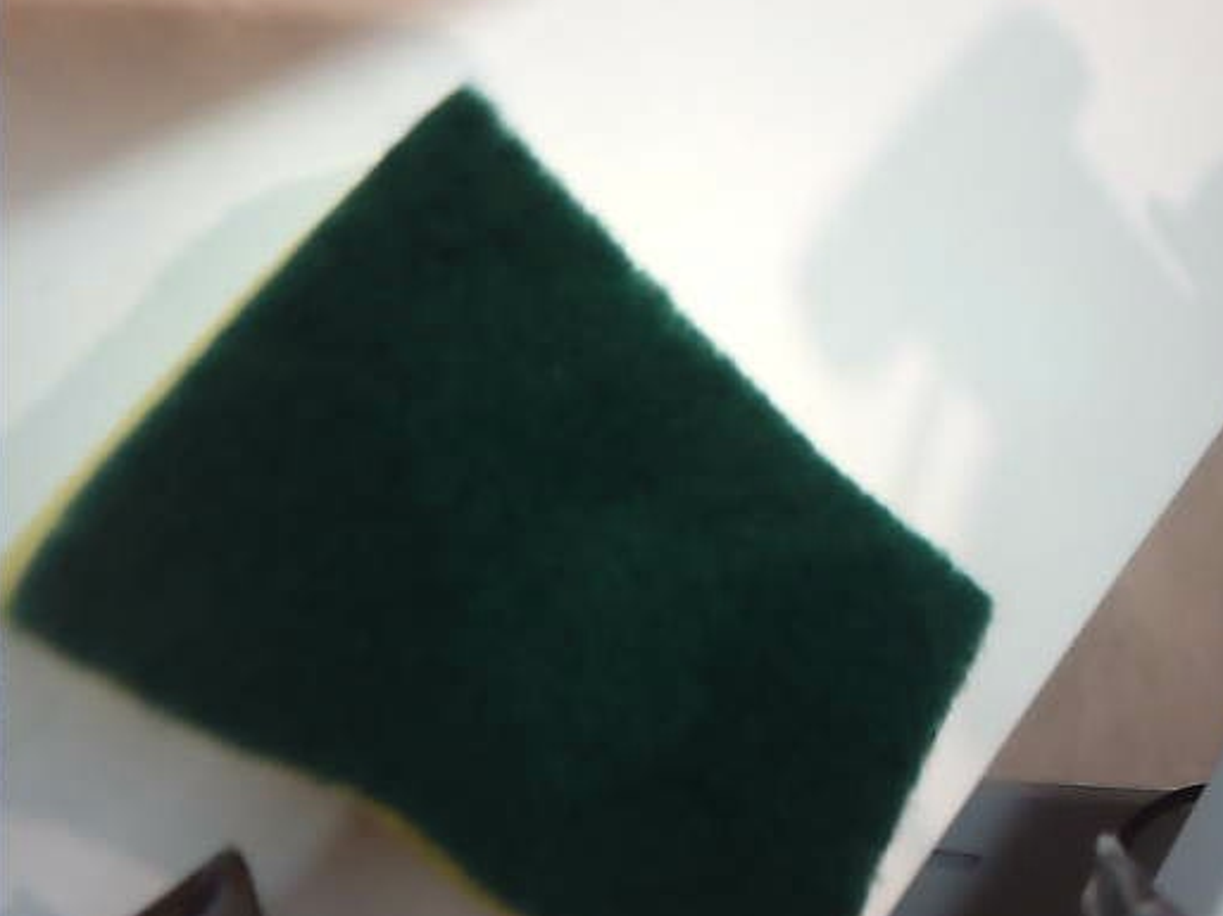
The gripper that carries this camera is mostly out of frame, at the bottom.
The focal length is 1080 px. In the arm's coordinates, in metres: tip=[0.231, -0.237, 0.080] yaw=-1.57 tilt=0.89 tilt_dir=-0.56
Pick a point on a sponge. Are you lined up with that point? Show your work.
Sponge: pixel (460, 538)
Spot straight below the gripper: (552, 852)
Offset right in the picture ~ -0.013 m
Offset up in the picture ~ 0.032 m
Picture right, in the arm's axes = (cos(yaw), sin(yaw)) = (cos(-1.57), sin(-1.57)) = (0.001, -1.000)
Picture up, in the arm's axes = (-sin(yaw), cos(yaw)) = (1.000, 0.001)
Move = offset right * picture right + offset up * picture up = -0.013 * (0.001, -1.000) + 0.032 * (1.000, 0.001) = (0.032, 0.013) m
Goal = tip + move = (0.231, -0.237) + (0.032, 0.013) = (0.263, -0.224) m
Distance to move = sqrt(0.032**2 + 0.013**2) = 0.035 m
Lined up (within 0.02 m)? 0.035 >= 0.02, so no
